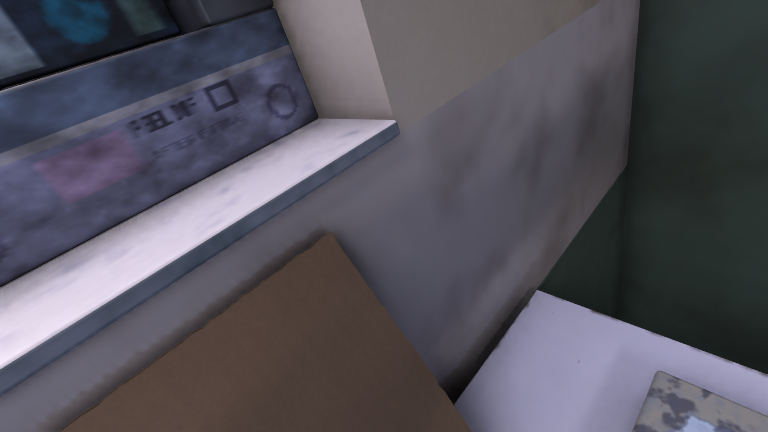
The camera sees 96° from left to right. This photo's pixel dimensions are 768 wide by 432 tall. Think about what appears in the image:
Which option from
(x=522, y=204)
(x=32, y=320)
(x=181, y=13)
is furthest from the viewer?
(x=522, y=204)

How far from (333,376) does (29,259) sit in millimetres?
140

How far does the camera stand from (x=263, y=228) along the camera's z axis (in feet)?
0.471

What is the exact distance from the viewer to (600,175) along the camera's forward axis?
1.394ft

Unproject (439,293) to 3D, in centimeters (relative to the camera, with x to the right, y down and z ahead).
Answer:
(3.9, 5.4, 24.2)

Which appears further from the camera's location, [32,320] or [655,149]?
[655,149]

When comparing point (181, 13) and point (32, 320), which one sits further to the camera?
point (181, 13)

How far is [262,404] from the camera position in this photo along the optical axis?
0.135 meters

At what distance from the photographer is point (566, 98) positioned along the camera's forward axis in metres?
0.313

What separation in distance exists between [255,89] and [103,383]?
0.153m

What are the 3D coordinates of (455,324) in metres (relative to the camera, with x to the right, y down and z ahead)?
(0.055, 0.083, 0.265)

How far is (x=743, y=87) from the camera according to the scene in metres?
0.370

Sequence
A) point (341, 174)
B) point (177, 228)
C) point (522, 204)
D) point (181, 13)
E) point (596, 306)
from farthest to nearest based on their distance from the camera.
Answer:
point (596, 306) → point (522, 204) → point (181, 13) → point (341, 174) → point (177, 228)

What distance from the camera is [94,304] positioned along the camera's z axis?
110 mm

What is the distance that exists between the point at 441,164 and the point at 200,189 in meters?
0.135

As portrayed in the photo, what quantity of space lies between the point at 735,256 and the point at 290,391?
0.602 m

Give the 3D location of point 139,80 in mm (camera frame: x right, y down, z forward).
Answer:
(-114, -63, 162)

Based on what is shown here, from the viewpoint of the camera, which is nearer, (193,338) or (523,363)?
(193,338)

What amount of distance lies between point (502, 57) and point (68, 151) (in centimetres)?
24.4

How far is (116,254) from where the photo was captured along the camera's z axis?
138 millimetres

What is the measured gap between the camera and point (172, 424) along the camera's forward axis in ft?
0.396

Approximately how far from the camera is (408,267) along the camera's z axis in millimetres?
213

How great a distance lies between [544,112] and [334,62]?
19.1cm
